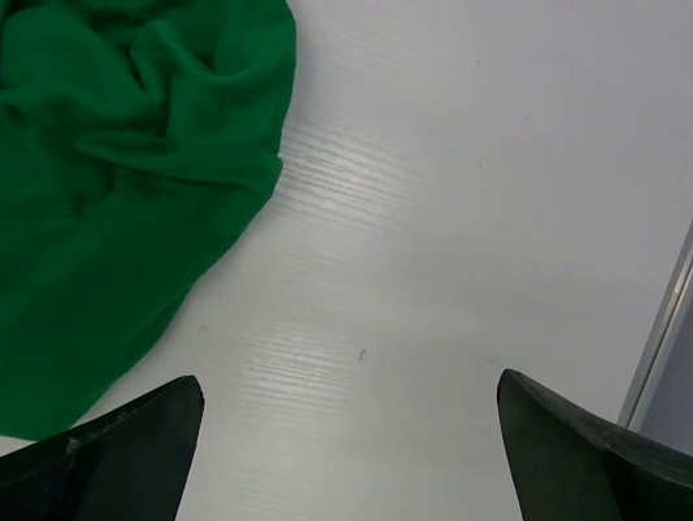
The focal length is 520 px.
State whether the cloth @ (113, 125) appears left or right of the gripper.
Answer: Should be left.
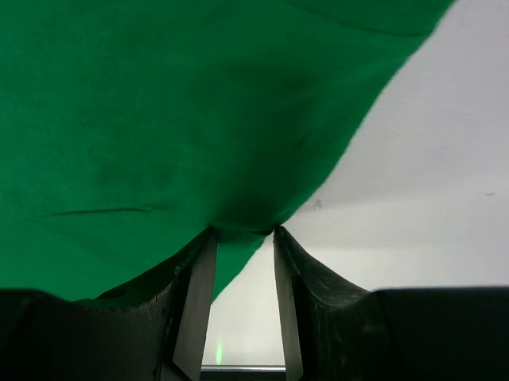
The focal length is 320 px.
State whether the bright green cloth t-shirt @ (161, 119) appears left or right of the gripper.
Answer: Should be left.
